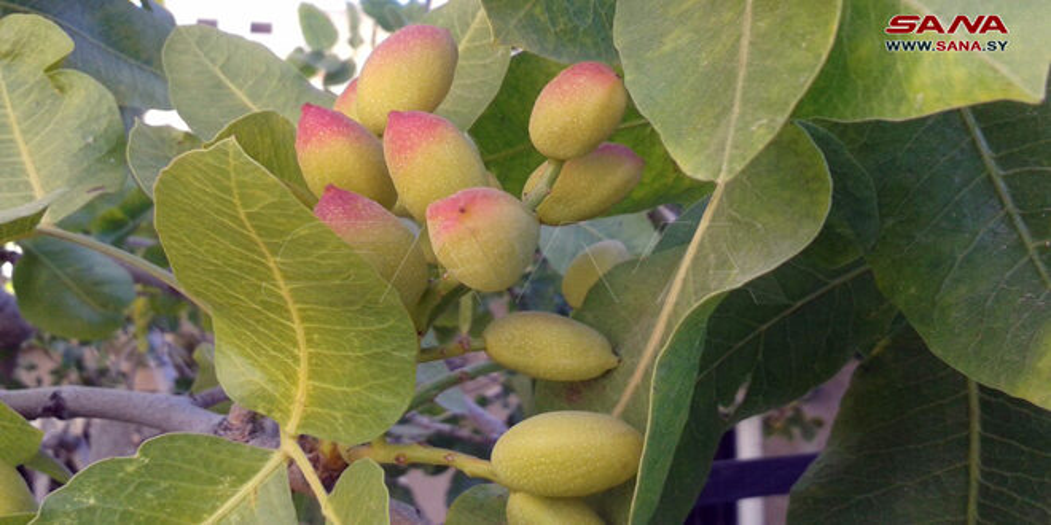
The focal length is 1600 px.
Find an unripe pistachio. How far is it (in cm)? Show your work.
Pixel: (567, 454)
Endpoints: (492, 460), (640, 447)
Span in pixels = √((640 - 492)² + (460 - 447)²) = 149 px
Real span ≈ 2.2 cm
Depth = focal length · real span / span in pixels = 1600 · 2.2 / 149 = 23.6 cm
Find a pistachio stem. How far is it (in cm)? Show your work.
Pixel: (419, 457)
Endpoints: (344, 449), (491, 466)
Span in pixels = √((491 - 344)² + (466 - 449)²) = 148 px
Real span ≈ 2.3 cm
Depth = focal length · real span / span in pixels = 1600 · 2.3 / 148 = 24.9 cm
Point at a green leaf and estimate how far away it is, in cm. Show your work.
Pixel: (284, 301)
Endpoints: (179, 158), (386, 428)
Span in pixels = √((386 - 179)² + (428 - 158)²) = 340 px
Real span ≈ 5.0 cm
Depth = focal length · real span / span in pixels = 1600 · 5.0 / 340 = 23.5 cm
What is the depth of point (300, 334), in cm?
24.0
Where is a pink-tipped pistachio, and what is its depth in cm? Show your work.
Pixel: (376, 239)
Endpoints: (325, 190), (425, 287)
Span in pixels = √((425 - 325)² + (287 - 190)²) = 139 px
Real span ≈ 2.1 cm
Depth = focal length · real span / span in pixels = 1600 · 2.1 / 139 = 24.2 cm
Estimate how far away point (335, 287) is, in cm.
23.0
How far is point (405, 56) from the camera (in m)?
0.26
